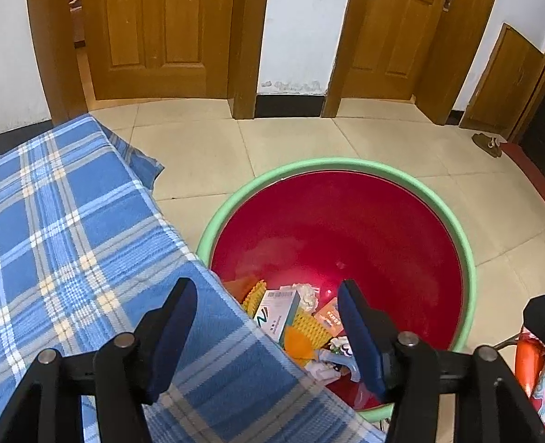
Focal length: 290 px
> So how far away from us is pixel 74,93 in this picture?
40.9 in from the camera.
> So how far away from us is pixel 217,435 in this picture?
4.5 in from the camera.
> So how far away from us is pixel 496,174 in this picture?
54.8 in from the camera.
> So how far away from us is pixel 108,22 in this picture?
38.6 in from the camera.
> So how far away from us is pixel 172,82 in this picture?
50.7 in from the camera.
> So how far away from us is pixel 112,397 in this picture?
2.0 in from the camera.
